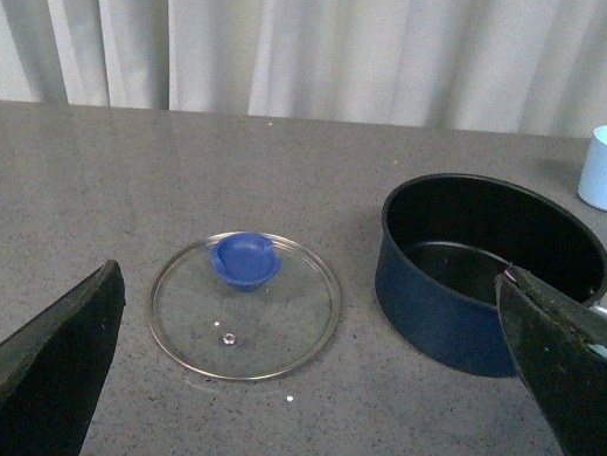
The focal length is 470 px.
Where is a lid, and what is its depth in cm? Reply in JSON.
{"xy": [244, 305], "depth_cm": 41.2}
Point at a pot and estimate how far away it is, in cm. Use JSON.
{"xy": [487, 269], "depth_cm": 45.0}
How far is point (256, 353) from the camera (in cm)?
37.0
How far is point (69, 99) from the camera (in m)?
0.781
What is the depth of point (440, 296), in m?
0.324
